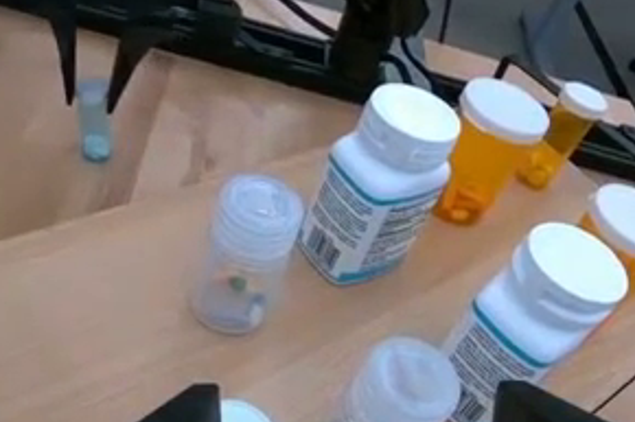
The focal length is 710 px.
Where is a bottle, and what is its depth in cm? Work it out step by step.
Location: (388, 171)
Opposite edges: (329, 278), (427, 92)
Size in the image = √((427 - 329)² + (278 - 92)²) = 210 px
True size ≈ 8.9 cm
Distance from the camera = focal length · true size / size in the image = 710 · 8.9 / 210 = 30.1 cm
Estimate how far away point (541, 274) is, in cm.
23.9
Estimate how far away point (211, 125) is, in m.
0.618
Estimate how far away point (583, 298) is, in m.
0.235
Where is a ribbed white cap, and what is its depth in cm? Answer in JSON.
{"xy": [583, 101], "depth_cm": 38.7}
